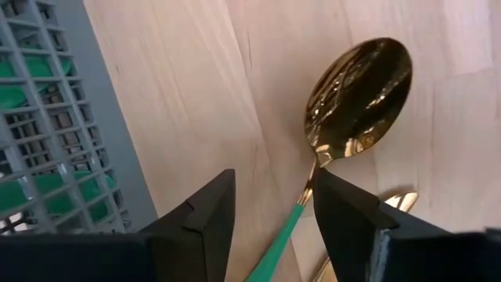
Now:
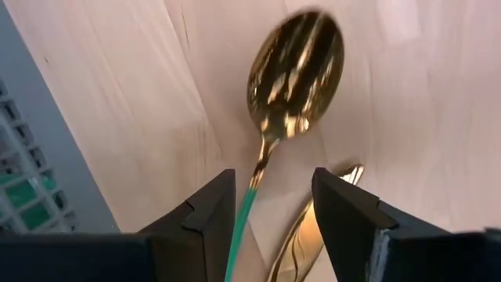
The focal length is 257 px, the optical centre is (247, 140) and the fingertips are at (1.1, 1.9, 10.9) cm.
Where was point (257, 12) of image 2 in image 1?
[323, 42]
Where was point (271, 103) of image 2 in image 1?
[327, 124]
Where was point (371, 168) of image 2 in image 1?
[426, 197]
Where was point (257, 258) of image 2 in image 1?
[295, 274]
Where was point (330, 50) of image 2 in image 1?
[396, 74]
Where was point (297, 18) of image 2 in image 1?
[364, 46]
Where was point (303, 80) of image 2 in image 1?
[364, 103]
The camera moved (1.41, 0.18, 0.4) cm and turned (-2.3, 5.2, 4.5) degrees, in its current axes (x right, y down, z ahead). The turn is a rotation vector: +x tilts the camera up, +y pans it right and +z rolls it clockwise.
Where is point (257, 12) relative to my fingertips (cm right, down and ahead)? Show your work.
Same point in image 1: (323, 42)
Lens distortion: small
Corrected for the turn = (323, 42) rotated by (2.3, -5.2, -4.5) degrees = (291, 27)
Parallax in x = 291 − 257 = 34 px
Pixels from centre = 291 − 247 = 44 px
Depth = (focal length × move right − pixels from centre × move ahead) / parallax = (257 × 1.41 − 44 × 0.4) / 34 = (362.37 − 17.6) / 34 = 344.77 / 34 = 10.1 cm
Right of the camera = (x − centre x) × depth / focal length = (257 − 247) × 10.1 / 257 = 0.4 cm
Down from the camera = (y − centre y) × depth / focal length = (12 − 140) × 10.1 / 257 = -5.0 cm
From the fingertips = (right, down, depth) − fingertips = (0.4, -5.0, 10.1) − (1.1, 1.9, 10.9) = (-0.7, -6.9, -0.8) cm
Between the fingers? no
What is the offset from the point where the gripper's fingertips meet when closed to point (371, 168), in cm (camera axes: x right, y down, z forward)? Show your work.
Same point in image 1: (426, 197)
Lens distortion: small
Corrected for the turn = (426, 197) rotated by (2.3, -5.2, -4.5) degrees = (396, 171)
Parallax in x = 396 − 371 = 25 px
Pixels from centre = 396 − 247 = 149 px
Depth = (focal length × move right − pixels from centre × move ahead) / parallax = (257 × 1.41 − 149 × 0.4) / 25 = (362.37 − 59.6) / 25 = 302.77 / 25 = 12.1 cm
Right of the camera = (x − centre x) × depth / focal length = (371 − 247) × 12.1 / 257 = 5.8 cm
Down from the camera = (y − centre y) × depth / focal length = (168 − 140) × 12.1 / 257 = 1.3 cm
From the fingertips = (right, down, depth) − fingertips = (5.8, 1.3, 12.1) − (1.1, 1.9, 10.9) = (4.7, -0.6, 1.2) cm
Between the fingers? maybe
